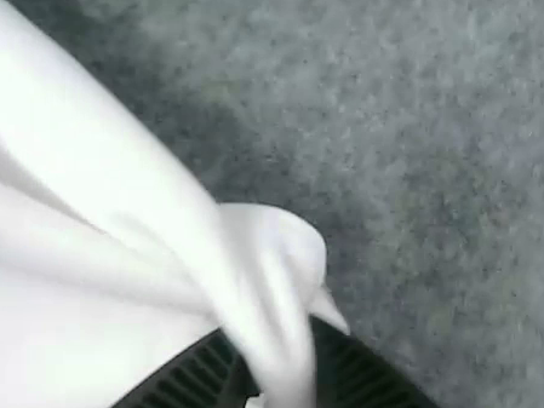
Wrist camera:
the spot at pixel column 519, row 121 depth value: 20.7 centimetres.
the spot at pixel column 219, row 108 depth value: 17.3 centimetres.
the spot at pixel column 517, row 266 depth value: 21.7 centimetres.
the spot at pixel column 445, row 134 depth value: 19.8 centimetres.
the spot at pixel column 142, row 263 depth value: 14.4 centimetres.
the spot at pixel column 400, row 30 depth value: 18.7 centimetres.
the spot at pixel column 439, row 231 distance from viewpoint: 20.3 centimetres.
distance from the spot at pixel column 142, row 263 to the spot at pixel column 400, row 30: 11.6 centimetres.
